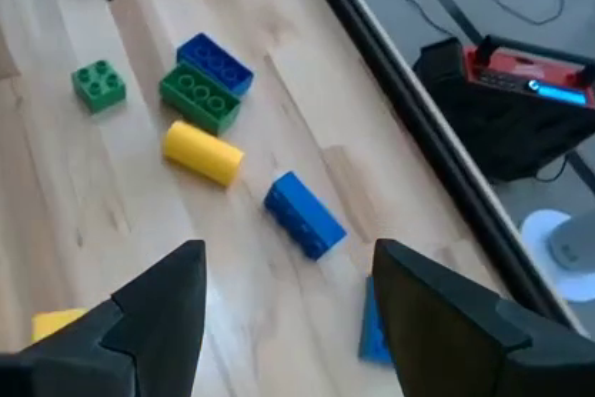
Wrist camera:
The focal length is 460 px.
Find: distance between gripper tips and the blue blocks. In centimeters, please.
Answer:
23.5 cm.
